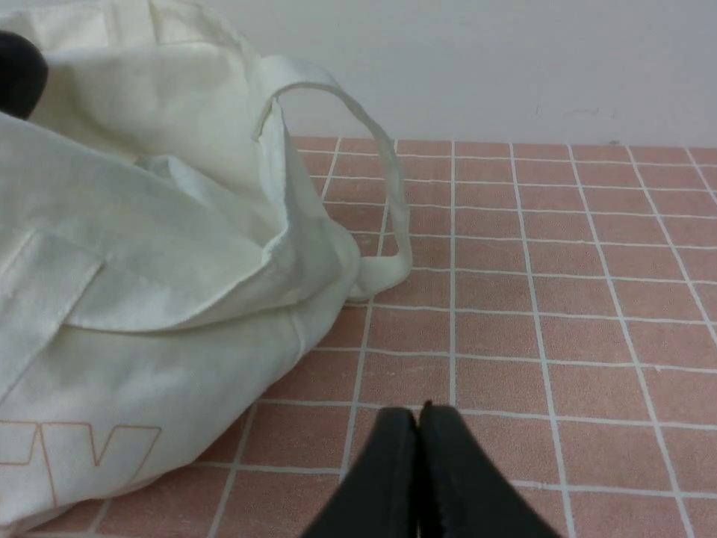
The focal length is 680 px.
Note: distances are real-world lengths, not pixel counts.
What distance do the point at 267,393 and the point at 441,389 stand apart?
0.269ft

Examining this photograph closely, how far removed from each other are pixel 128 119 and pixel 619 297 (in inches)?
10.83

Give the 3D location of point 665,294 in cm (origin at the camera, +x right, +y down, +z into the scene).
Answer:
(17.6, 1.4, 38.3)

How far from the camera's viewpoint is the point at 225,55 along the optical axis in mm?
317

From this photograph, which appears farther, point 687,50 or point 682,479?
point 687,50

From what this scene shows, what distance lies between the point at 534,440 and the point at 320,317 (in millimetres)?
108

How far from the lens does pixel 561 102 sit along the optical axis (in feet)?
1.695

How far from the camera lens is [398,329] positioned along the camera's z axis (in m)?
0.353

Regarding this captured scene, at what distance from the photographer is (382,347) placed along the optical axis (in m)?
0.341

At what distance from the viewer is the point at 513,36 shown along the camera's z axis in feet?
1.599

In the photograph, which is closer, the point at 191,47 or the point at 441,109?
the point at 191,47

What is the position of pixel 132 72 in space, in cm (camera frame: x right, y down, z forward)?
(-10.2, -8.9, 31.2)

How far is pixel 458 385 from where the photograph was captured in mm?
321

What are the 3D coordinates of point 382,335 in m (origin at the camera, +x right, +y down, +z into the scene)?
(0.013, 0.035, 0.348)

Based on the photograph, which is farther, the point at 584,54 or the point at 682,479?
the point at 584,54

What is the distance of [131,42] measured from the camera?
1.037 ft

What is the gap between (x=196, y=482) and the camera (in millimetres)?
275

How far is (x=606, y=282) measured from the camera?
39.0 centimetres

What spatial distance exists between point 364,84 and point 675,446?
0.343 meters

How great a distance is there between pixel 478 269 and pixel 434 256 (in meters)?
0.028
